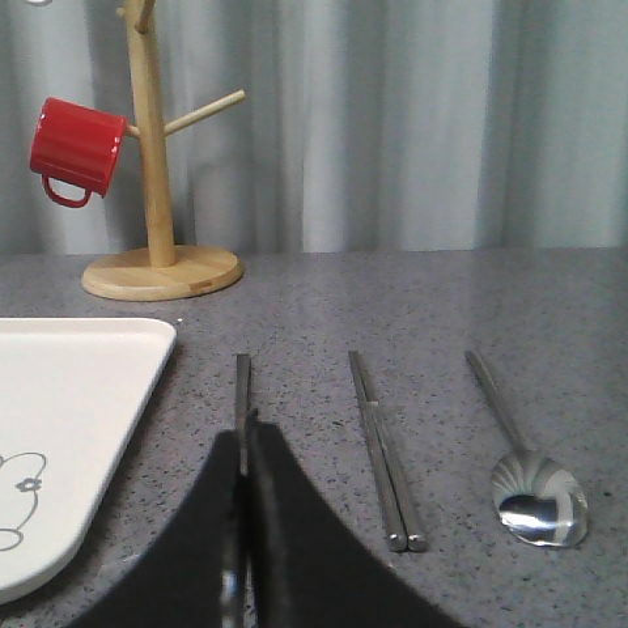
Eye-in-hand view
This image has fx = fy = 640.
Tell me whether the hand should shift up or down, as the wrist camera sees it, to point at the spoon.
down
How far must I translate sideways so my jaws align with the spoon?
right by 5.0 inches
Is the gripper going to be short of the spoon even after moving 2 inches in the direction it points?
yes
